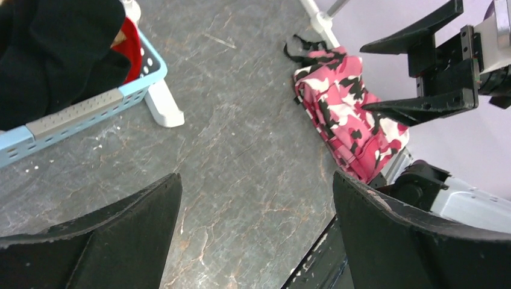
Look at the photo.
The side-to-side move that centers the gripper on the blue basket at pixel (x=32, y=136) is seven inches left.
